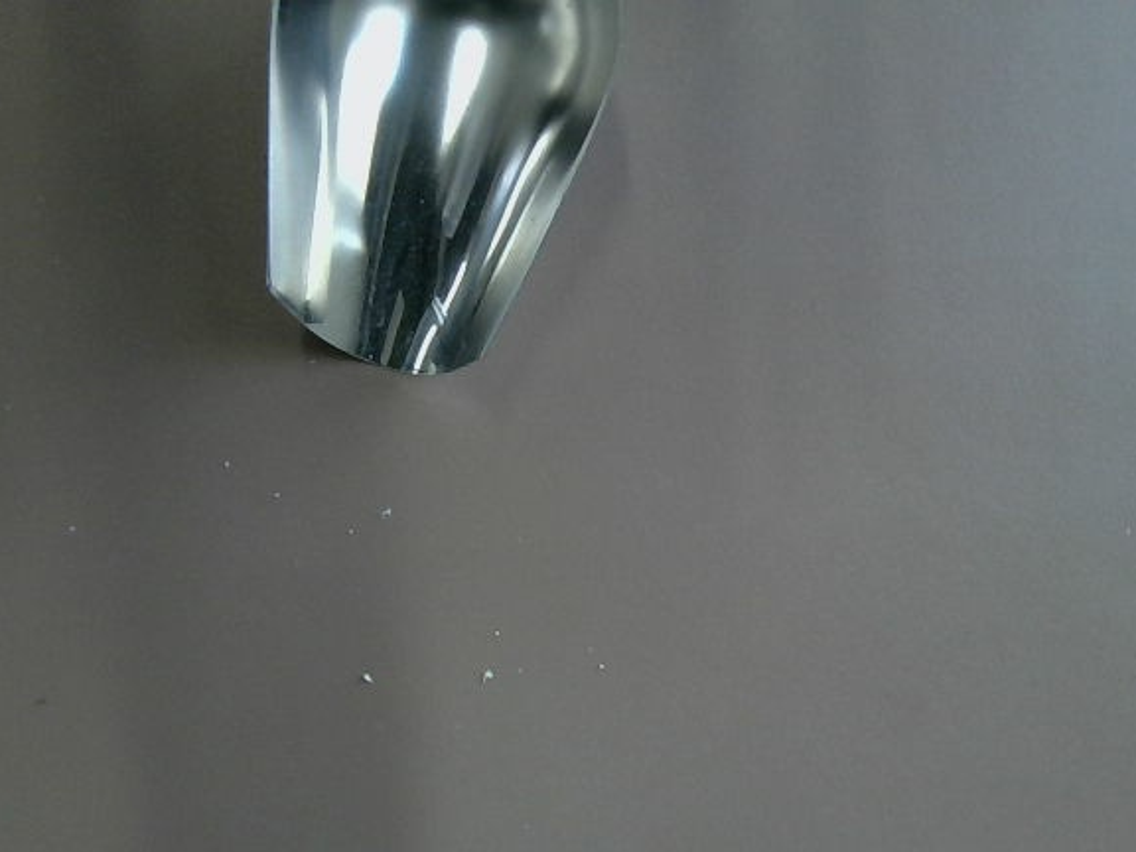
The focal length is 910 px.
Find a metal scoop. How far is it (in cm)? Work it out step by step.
Pixel: (436, 119)
Edges: (271, 184), (567, 187)
Apparent size = sqrt((567 - 271)^2 + (187 - 184)^2) = 296 px
Real size ≈ 8.8 cm
Depth = focal length * real size / apparent size = 910 * 8.8 / 296 = 27.1 cm
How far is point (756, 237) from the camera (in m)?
0.298
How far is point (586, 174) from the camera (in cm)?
29.5
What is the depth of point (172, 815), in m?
0.301
